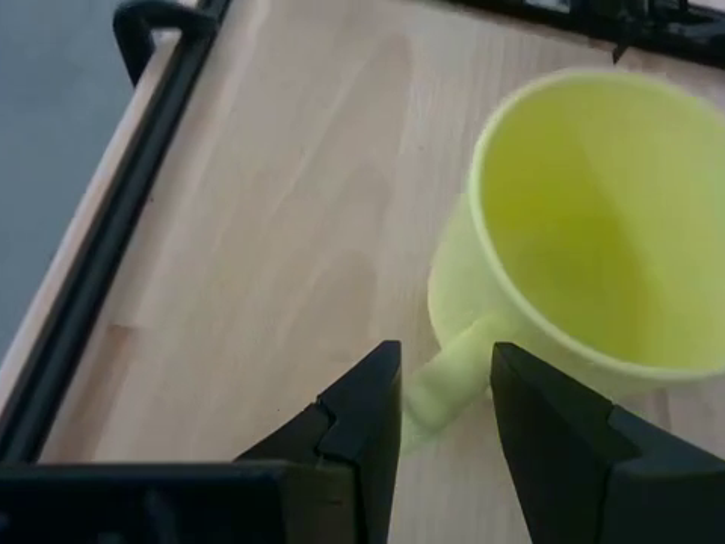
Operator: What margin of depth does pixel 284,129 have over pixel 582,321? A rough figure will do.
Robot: 6 cm
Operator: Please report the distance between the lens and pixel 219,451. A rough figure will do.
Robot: 17 cm
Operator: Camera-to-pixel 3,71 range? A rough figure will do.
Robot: 143 cm
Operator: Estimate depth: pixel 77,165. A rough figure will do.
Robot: 133 cm
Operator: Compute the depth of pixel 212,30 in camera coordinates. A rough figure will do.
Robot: 42 cm
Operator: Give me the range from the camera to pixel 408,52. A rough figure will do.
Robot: 26 cm
